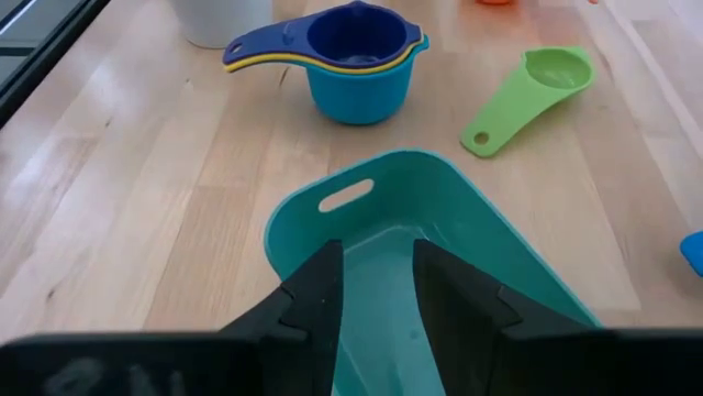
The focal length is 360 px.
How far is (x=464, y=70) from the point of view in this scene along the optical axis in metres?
0.316

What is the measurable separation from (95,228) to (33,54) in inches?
9.43

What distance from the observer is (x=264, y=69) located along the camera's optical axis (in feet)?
1.062

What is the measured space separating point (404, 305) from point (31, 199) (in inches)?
10.32

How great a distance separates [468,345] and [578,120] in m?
0.274

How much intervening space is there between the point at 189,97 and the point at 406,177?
0.709ft

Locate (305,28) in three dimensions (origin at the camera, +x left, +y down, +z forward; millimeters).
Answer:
(33, -121, 252)

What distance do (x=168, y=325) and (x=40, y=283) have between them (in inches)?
3.41

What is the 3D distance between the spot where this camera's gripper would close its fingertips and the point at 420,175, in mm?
97

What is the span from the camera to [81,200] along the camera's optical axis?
24.4 centimetres

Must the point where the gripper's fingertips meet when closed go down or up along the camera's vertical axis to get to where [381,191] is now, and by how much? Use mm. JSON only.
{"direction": "up", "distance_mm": 22}

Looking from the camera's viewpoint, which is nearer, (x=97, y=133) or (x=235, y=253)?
(x=235, y=253)

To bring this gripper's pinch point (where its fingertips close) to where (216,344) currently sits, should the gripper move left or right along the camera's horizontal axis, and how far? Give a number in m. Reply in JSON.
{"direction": "left", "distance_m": 0.023}

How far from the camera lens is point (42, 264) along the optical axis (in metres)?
0.215

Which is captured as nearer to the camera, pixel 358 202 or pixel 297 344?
pixel 297 344

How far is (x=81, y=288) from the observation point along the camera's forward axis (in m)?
0.206

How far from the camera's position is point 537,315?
6.2 centimetres

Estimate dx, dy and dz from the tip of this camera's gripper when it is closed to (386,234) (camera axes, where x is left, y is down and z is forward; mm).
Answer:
(-11, 4, 114)

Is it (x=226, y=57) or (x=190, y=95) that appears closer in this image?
(x=226, y=57)

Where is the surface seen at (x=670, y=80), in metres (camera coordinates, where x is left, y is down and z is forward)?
(-0.271, -0.100, 0.299)

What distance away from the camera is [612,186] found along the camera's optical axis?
240mm

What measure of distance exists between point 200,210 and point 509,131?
224 millimetres

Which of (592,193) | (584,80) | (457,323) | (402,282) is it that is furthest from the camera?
(584,80)

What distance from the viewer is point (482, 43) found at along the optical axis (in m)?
0.337

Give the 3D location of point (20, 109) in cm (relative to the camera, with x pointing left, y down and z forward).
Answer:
(28.7, -7.7, 30.4)

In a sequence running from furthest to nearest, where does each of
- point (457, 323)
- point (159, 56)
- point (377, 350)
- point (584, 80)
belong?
point (159, 56) > point (584, 80) > point (377, 350) > point (457, 323)

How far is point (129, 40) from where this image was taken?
1.178ft
